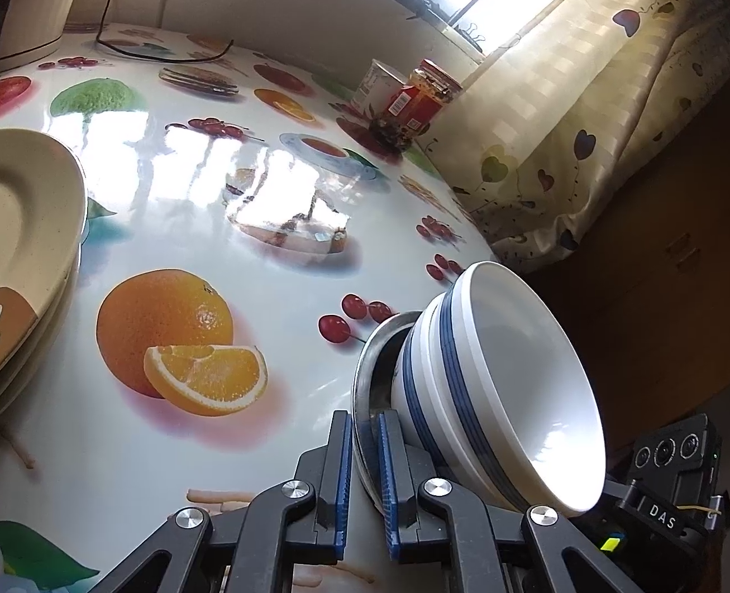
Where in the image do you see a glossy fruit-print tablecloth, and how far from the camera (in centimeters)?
(252, 250), 18.9 centimeters

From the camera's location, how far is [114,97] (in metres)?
0.19

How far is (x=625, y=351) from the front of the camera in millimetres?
792

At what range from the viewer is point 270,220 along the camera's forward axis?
0.698 ft

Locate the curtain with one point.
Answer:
(615,99)

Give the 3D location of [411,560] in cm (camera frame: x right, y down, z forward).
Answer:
(1.1, 5.9, 6.0)

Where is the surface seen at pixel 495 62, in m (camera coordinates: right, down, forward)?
(0.240, -0.447, 0.500)

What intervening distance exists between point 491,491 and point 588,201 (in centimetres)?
64.2

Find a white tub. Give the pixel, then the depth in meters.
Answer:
(379,85), 0.437 meters

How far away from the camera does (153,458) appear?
0.321 feet

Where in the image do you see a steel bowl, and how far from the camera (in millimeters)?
(368,373), 132 millimeters

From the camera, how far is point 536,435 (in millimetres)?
146

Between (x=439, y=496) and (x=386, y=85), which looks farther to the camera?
(x=386, y=85)

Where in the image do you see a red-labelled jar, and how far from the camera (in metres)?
(423, 96), 0.385 metres

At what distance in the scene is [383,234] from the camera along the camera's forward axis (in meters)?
0.29

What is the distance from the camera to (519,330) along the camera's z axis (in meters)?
0.16

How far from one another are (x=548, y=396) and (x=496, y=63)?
0.62 meters

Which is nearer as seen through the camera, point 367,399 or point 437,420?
point 437,420

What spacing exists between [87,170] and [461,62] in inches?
27.77

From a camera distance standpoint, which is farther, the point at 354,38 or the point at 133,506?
the point at 354,38

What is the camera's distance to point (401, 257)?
0.28 m

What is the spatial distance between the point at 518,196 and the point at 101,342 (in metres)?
0.70
